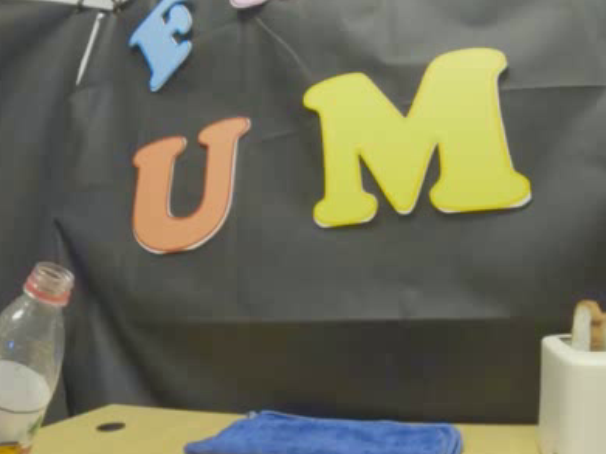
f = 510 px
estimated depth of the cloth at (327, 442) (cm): 56.4
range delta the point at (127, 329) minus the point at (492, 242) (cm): 34.7
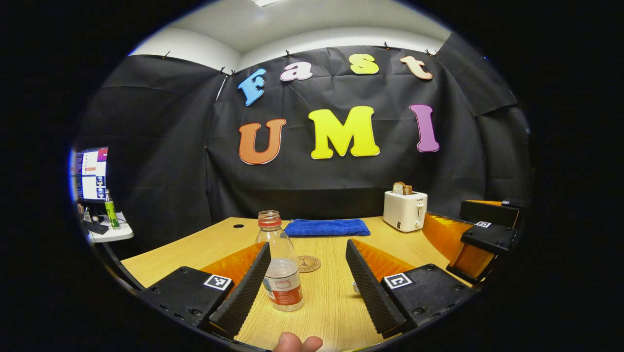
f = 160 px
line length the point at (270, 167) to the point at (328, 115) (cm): 41.2
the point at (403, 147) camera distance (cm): 65.2
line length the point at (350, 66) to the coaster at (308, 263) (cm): 112.1
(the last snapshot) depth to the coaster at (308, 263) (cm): 34.1
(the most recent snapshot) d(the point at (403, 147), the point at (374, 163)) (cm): 19.1
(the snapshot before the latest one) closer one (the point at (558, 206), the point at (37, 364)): point at (37, 364)
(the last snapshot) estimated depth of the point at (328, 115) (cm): 71.6
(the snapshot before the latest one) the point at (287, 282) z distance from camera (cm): 82.9
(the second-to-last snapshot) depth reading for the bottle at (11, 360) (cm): 25.9
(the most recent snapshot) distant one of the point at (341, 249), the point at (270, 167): point at (270, 167)
